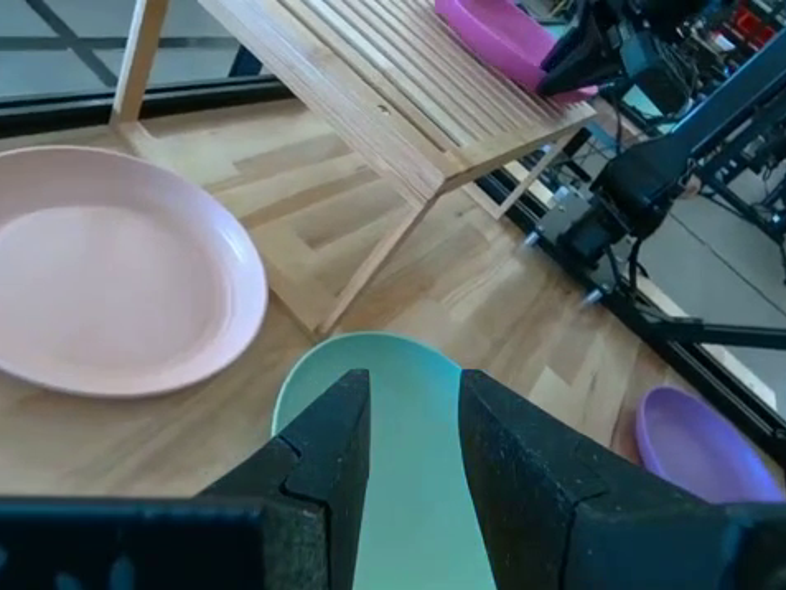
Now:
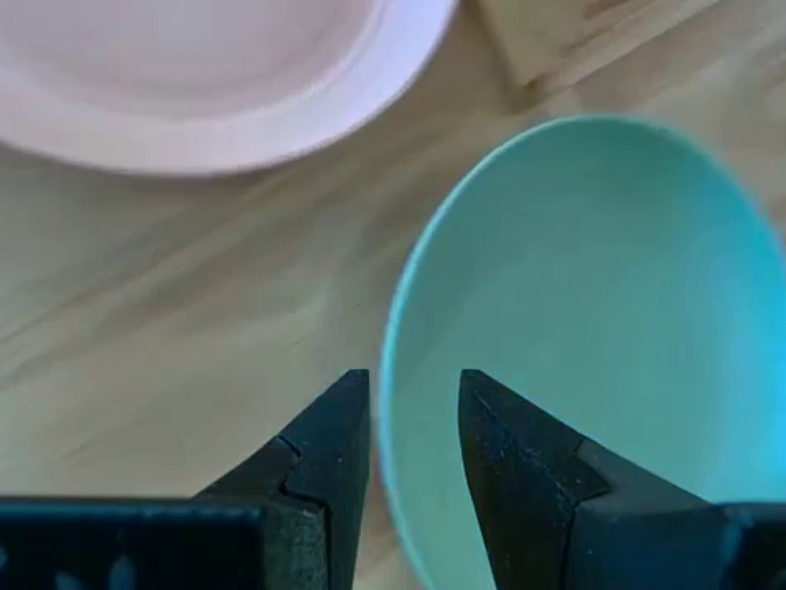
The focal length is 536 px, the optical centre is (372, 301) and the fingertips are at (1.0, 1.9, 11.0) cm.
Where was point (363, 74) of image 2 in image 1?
[229, 339]
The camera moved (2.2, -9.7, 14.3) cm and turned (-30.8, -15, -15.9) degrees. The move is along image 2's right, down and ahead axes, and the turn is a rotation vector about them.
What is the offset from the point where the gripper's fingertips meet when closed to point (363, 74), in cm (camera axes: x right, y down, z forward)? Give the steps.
In image 1: (229, 339)
Lens distortion: small
Corrected for the turn = (229, 339) rotated by (30.8, 15, 15.9) degrees = (404, 11)
Disparity in y = 11 - 74 = -63 px
Pixels from centre = 11 - 301 = -290 px
Depth = (focal length * move down - pixels from centre * move ahead) / disparity = (536 * (-9.7) - (-290) * 14.3) / (-63) = (-5199.2 - (-4147)) / (-63) = -1052.2 / (-63) = 16.7 cm
Right of the camera = (x - centre x) * depth / focal length = (363 - 372) * 16.7 / 536 = -0.3 cm
Down from the camera = (y - centre y) * depth / focal length = (74 - 301) * 16.7 / 536 = -7.1 cm
Offset = (right, down, depth) - fingertips = (-0.3, -7.1, 16.7) - (1.0, 1.9, 11.0) = (-1.3, -9.0, 5.7) cm
Is that point where the fingertips would close? no
